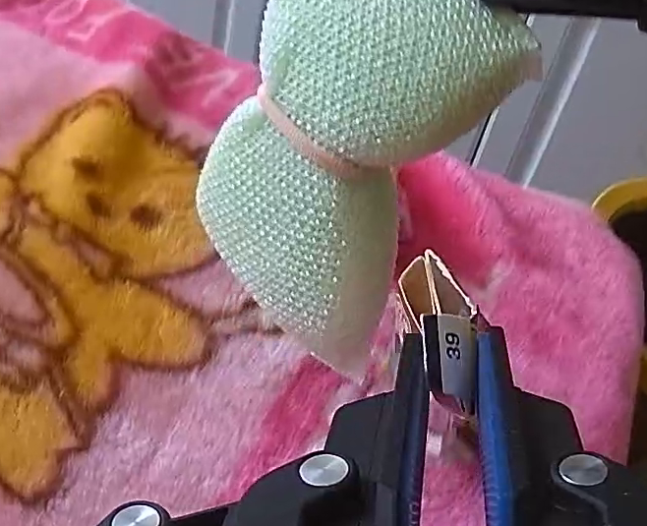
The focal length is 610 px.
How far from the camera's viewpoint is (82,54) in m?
0.379

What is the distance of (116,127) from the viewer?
0.319m

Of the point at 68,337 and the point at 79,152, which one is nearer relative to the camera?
the point at 68,337

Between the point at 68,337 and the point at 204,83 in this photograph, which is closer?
the point at 68,337

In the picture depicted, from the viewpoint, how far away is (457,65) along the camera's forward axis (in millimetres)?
136

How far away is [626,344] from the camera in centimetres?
27.7

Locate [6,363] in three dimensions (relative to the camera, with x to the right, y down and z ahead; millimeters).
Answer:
(-131, 42, 222)

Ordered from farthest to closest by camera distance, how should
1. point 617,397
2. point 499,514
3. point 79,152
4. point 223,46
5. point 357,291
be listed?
point 223,46 → point 79,152 → point 617,397 → point 357,291 → point 499,514

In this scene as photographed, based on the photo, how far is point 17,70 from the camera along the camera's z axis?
0.357 metres

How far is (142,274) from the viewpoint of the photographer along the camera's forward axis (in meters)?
0.266

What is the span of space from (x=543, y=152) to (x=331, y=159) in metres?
0.793

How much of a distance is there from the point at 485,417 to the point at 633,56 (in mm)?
786

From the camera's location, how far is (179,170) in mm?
319

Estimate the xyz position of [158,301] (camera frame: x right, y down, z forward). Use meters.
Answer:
(-0.072, 0.017, 0.258)

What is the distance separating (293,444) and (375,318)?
68 millimetres

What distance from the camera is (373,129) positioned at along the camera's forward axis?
0.149m

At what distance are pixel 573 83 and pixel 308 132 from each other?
0.741 meters

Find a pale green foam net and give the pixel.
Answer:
(348,98)
